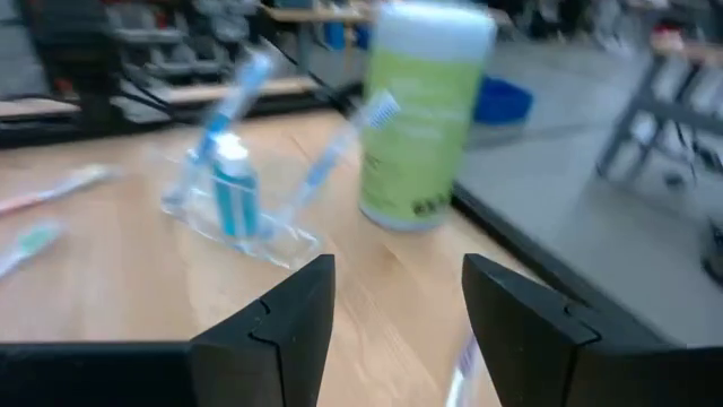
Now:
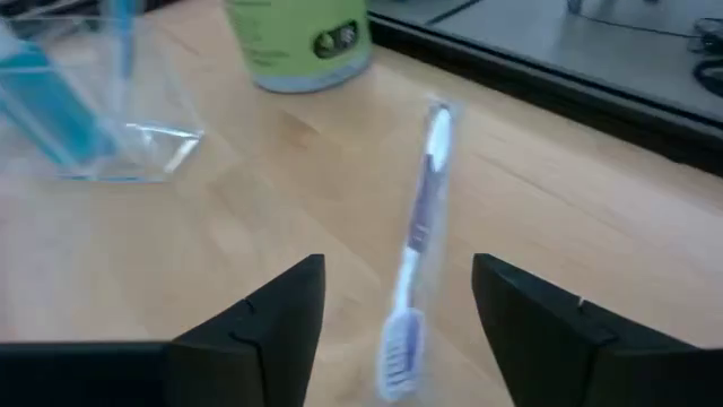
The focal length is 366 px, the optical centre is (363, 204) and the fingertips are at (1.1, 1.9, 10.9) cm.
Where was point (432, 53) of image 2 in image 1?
[488, 231]
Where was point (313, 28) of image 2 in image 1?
[416, 195]
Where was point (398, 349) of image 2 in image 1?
out of view
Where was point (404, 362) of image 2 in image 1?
out of view
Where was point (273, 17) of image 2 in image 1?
[396, 184]
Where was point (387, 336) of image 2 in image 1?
out of view
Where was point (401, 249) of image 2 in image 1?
[453, 371]
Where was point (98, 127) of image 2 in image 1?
[265, 221]
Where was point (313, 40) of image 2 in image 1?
[414, 201]
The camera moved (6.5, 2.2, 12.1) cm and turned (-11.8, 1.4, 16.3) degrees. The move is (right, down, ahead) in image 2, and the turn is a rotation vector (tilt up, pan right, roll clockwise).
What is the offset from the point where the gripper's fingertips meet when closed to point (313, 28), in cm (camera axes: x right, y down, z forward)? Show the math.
In image 1: (416, 195)
Lens distortion: small
Corrected for the turn = (416, 195) rotated by (11.8, -1.4, -16.3) degrees = (393, 105)
Disparity in x = 393 − 313 = 80 px
Pixels from centre = 393 − 363 = 30 px
Depth = (focal length × move right − pixels from centre × move ahead) / disparity = (366 × 6.5 − 30 × 12.1) / 80 = (2379 − 363) / 80 = 2016 / 80 = 25.2 cm
Right of the camera = (x − centre x) × depth / focal length = (313 − 363) × 25.2 / 366 = -3.4 cm
Down from the camera = (y − centre y) × depth / focal length = (28 − 204) × 25.2 / 366 = -12.1 cm
From the fingertips = (right, down, depth) − fingertips = (-3.4, -12.1, 25.2) − (1.1, 1.9, 10.9) = (-4.5, -14.0, 14.3) cm
Between the fingers? no
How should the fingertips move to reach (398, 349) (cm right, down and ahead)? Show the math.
In image 1: out of view, so can't triangulate
Estimated depth ≈ 13.0 cm
Right of the camera = (x − centre x) × depth / focal length = (398 − 363) × 13.0 / 366 = 1.2 cm
Down from the camera = (y − centre y) × depth / focal length = (349 − 204) × 13.0 / 366 = 5.2 cm
From the fingertips = (right, down, depth) − fingertips = (1.2, 5.2, 13.0) − (1.1, 1.9, 10.9) = (0.1, 3.3, 2.1) cm
Between the fingers? no
